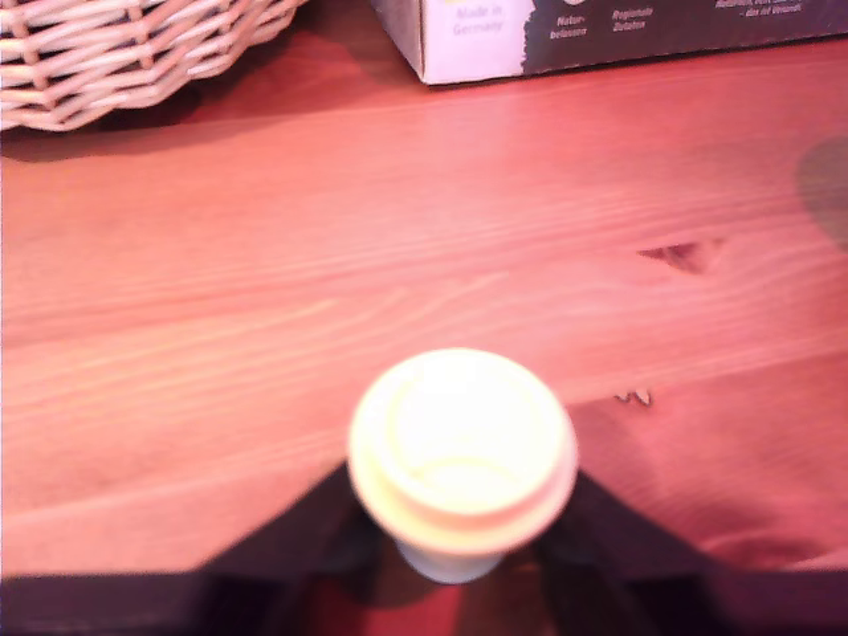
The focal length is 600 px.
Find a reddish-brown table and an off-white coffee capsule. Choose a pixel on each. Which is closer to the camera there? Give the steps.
Reddish-brown table: pixel (399, 225), depth ~ 19.1 cm
Off-white coffee capsule: pixel (463, 452), depth ~ 9.1 cm
Depths: 9.1 < 19.1
Closer: off-white coffee capsule
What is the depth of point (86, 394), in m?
0.150
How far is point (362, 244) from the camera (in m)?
0.185
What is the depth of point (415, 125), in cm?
22.6
